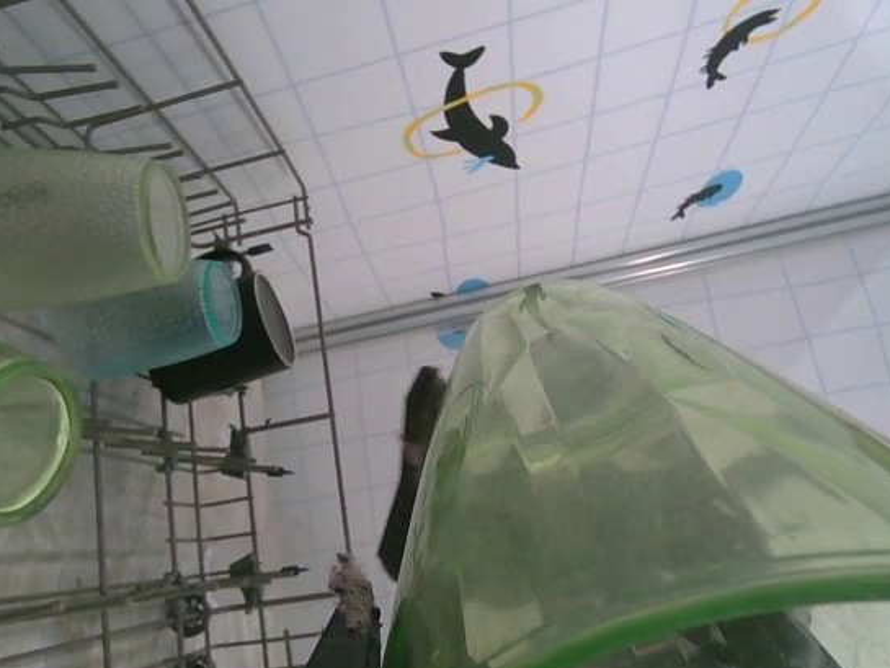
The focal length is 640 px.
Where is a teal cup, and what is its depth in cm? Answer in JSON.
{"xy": [142, 319], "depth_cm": 37.8}
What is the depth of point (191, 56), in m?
0.47
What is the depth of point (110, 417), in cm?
50.0
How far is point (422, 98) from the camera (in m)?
0.54
